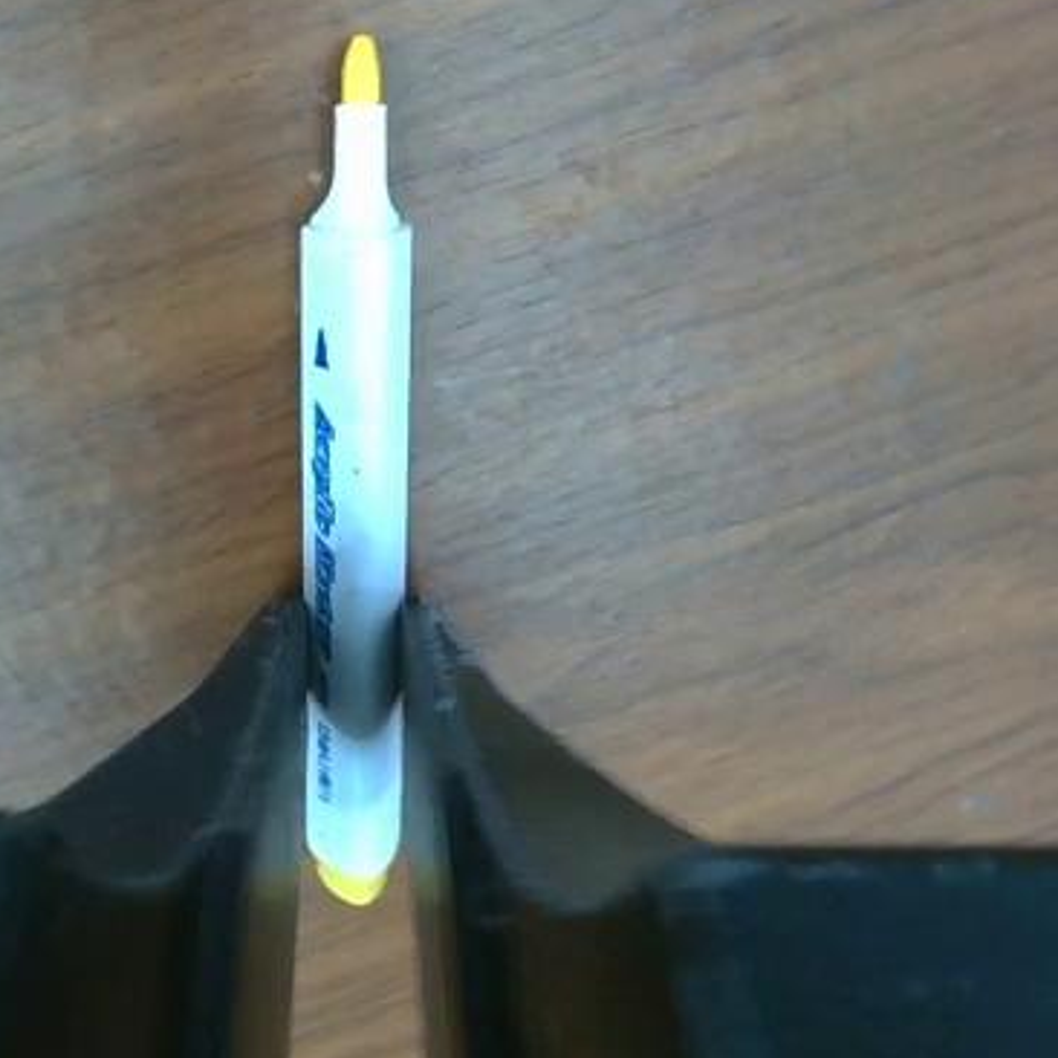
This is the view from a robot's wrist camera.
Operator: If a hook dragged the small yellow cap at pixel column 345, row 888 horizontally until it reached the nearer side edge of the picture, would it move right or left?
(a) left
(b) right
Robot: (a)
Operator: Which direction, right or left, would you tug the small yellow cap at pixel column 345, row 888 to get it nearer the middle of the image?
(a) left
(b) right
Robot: (b)
